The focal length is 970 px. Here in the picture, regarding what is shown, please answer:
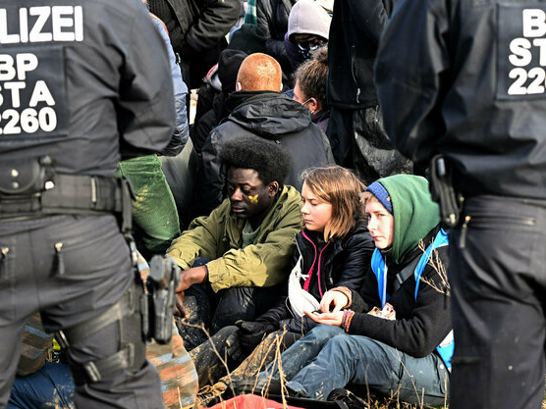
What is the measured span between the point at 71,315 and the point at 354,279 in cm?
223

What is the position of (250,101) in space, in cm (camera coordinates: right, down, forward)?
(-15, -69, 652)

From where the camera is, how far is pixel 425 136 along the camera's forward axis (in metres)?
3.42

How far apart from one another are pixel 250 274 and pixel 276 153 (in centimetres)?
80

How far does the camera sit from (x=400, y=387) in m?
4.71

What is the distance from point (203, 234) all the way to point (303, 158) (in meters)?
0.85

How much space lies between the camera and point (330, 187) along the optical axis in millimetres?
5367

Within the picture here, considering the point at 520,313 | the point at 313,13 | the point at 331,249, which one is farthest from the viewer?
the point at 313,13

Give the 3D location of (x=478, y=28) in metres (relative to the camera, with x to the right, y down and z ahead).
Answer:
(0.68, -0.58, 3.22)

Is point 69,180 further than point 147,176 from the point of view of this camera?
No

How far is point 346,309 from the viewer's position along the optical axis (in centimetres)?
507

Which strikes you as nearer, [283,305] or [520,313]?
[520,313]

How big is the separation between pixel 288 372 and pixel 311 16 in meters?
3.72

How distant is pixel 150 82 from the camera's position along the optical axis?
11.8ft

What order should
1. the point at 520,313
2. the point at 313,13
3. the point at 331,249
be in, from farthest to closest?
the point at 313,13, the point at 331,249, the point at 520,313

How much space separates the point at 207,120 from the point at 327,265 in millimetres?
2248

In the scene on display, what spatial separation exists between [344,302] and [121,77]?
197 centimetres

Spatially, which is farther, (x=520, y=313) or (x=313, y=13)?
(x=313, y=13)

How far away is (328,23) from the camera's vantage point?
780 cm

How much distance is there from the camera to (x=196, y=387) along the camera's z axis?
4.54 metres

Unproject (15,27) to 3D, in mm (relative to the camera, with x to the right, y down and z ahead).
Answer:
(-888, -609, 3367)

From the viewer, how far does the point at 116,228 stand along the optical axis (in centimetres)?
354

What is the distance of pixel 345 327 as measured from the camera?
4.92 m
